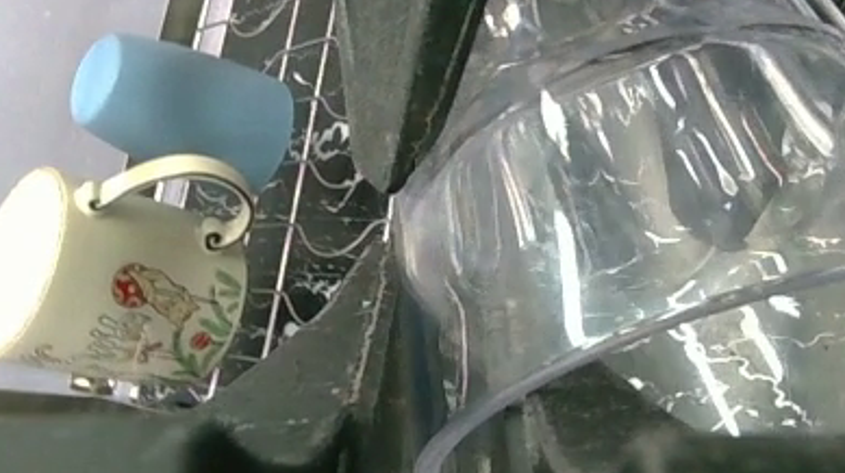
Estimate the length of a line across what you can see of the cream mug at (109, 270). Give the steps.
Physical size ≈ 10.6 cm
Endpoints: (100, 375), (118, 177)
Size in the image = sqrt((118 - 100)^2 + (375 - 177)^2) = 199 px
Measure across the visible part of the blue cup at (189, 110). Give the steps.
Physical size ≈ 11.9 cm
Endpoints: (74, 78), (289, 139)
Size in the image = sqrt((289 - 74)^2 + (139 - 78)^2) = 223 px
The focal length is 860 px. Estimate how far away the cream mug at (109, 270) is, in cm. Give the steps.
Distance from the camera = focal length * physical size / size in the image = 860 * 10.6 / 199 = 45.8 cm
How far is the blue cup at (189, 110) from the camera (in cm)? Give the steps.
Distance from the camera = focal length * physical size / size in the image = 860 * 11.9 / 223 = 45.9 cm
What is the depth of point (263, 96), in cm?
49.1
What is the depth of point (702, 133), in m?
0.104
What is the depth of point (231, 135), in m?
0.473
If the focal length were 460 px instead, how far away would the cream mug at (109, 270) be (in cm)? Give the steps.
Distance from the camera = focal length * physical size / size in the image = 460 * 10.6 / 199 = 24.5 cm
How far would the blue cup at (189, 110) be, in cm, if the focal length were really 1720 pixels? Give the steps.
Distance from the camera = focal length * physical size / size in the image = 1720 * 11.9 / 223 = 91.8 cm
